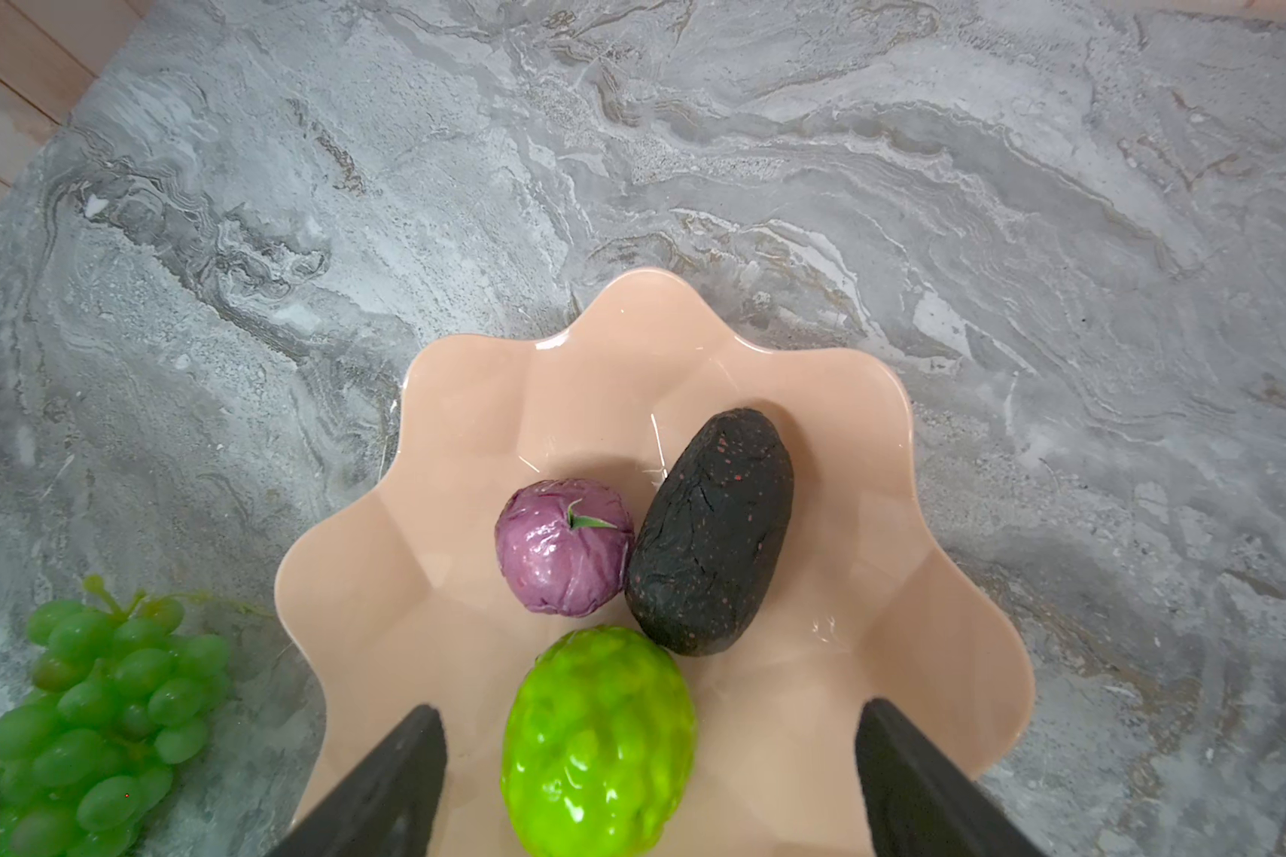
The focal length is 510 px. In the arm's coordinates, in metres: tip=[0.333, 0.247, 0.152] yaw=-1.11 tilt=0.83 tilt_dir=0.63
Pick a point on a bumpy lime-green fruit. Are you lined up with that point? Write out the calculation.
Bumpy lime-green fruit: pixel (601, 717)
Going straight down, the gripper lands at: (683, 689)
Error right in the image ≈ -0.023 m
Error up in the image ≈ -0.006 m
Image right, in the arm's axes = (cos(yaw), sin(yaw)) = (cos(-1.11), sin(-1.11)) = (0.445, -0.896)
Image up, in the arm's axes = (-sin(yaw), cos(yaw)) = (0.896, 0.445)
Move = error right * image right + error up * image up = -0.023 * (0.445, -0.896) + (-0.006) * (0.896, 0.445) = (-0.016, 0.018) m
Target = tip + move = (0.333, 0.247) + (-0.016, 0.018) = (0.317, 0.265) m
Distance to move = sqrt((-0.016)^2 + 0.018^2) = 0.024 m
Lined up (within 0.02 m)? 0.024 >= 0.02, so no
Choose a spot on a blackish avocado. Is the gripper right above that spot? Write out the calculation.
Blackish avocado: pixel (712, 532)
Going straight down, the gripper lands at: (683, 689)
Error right in the image ≈ 0.011 m
Error up in the image ≈ 0.048 m
Image right, in the arm's axes = (cos(yaw), sin(yaw)) = (cos(-1.11), sin(-1.11)) = (0.445, -0.896)
Image up, in the arm's axes = (-sin(yaw), cos(yaw)) = (0.896, 0.445)
Move = error right * image right + error up * image up = 0.011 * (0.445, -0.896) + 0.048 * (0.896, 0.445) = (0.048, 0.012) m
Target = tip + move = (0.333, 0.247) + (0.048, 0.012) = (0.381, 0.259) m
Distance to move = sqrt(0.048^2 + 0.012^2) = 0.049 m
Lined up (within 0.02 m)? 0.049 >= 0.02, so no
